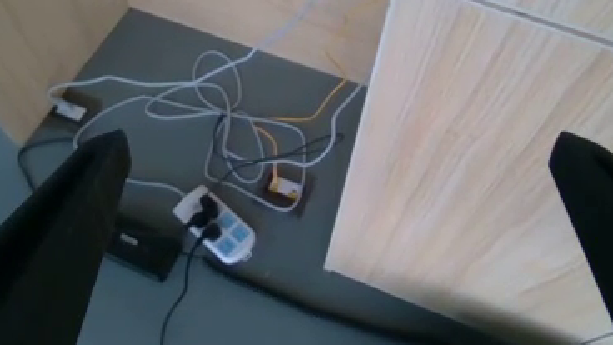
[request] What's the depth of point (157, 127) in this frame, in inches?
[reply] approx. 43.9 in
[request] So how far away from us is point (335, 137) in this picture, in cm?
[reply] approx. 112.8 cm
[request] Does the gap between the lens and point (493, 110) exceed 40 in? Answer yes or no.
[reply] no
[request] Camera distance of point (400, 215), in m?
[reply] approx. 0.719 m
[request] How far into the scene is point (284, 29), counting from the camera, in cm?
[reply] approx. 112.2 cm
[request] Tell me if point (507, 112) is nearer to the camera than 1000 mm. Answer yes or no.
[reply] yes
